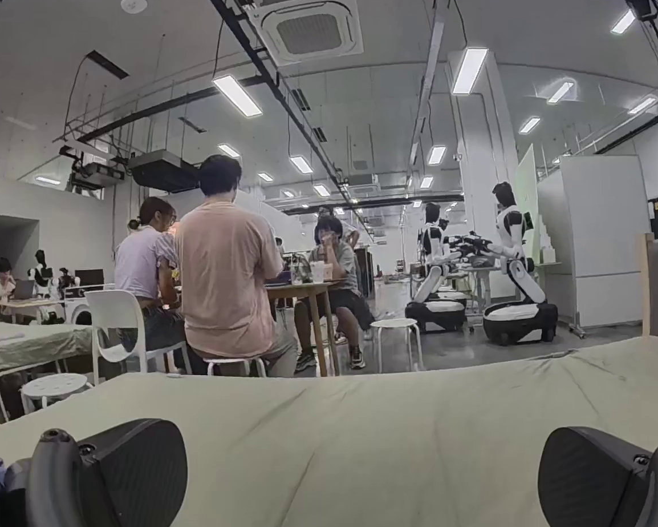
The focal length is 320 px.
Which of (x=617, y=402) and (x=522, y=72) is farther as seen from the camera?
(x=522, y=72)

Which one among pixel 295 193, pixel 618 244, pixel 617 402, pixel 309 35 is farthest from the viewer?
pixel 295 193

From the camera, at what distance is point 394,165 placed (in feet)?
28.08

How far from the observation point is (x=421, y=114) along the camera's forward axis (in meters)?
6.34

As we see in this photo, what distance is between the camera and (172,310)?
5.407 ft

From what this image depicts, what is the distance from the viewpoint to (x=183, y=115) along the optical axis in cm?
684.6

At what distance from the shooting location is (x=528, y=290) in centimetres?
264.2

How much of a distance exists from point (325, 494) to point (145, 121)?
8.50m

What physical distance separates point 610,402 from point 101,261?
8135mm

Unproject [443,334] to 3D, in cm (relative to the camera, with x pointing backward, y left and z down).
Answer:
(-347.3, -129.0, 80.6)

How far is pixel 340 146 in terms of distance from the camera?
28.769 ft

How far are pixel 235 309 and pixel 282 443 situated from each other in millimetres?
852

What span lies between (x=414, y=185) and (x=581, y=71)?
519.1cm

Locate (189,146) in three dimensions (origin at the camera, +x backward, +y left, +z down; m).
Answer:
(-7.540, 3.612, -2.967)

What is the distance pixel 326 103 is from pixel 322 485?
7825 mm

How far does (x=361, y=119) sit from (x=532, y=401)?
8148 millimetres

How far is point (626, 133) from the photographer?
5.17 meters

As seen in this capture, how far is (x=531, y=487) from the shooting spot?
0.31 metres

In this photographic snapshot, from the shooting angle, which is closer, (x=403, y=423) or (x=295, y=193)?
(x=403, y=423)

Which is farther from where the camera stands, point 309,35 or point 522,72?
point 522,72

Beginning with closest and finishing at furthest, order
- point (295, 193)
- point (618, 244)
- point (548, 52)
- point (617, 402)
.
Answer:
point (617, 402)
point (618, 244)
point (548, 52)
point (295, 193)

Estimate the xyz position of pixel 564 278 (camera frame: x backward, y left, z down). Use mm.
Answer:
(-2727, -2384, 145)

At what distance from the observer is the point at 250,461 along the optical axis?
1.603 feet
